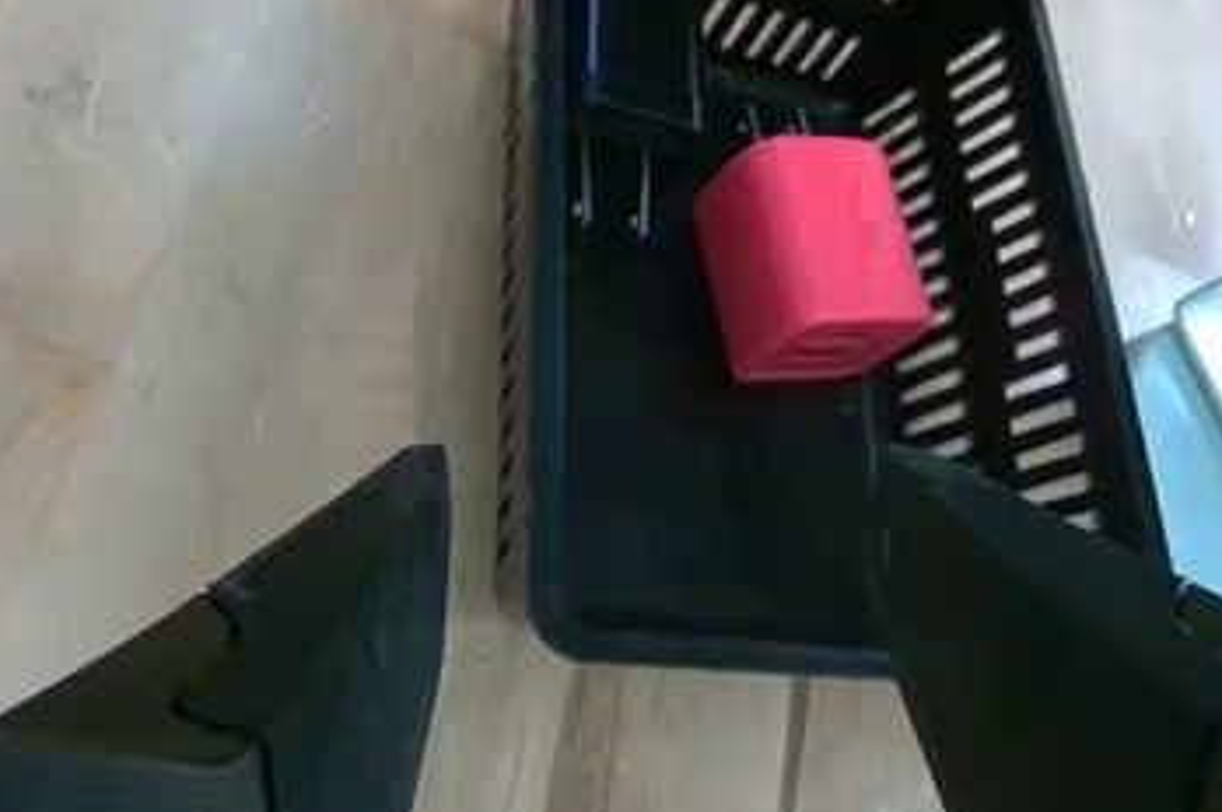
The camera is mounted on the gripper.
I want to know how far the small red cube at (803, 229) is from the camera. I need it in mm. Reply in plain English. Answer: Looking through the camera, the small red cube at (803, 229) is about 212 mm away.
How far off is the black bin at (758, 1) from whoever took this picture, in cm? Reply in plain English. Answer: The estimated depth of the black bin at (758, 1) from the camera is 24.9 cm.
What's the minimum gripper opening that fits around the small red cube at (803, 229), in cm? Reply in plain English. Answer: To grasp the small red cube at (803, 229), the gripper must open about 3.9 cm.
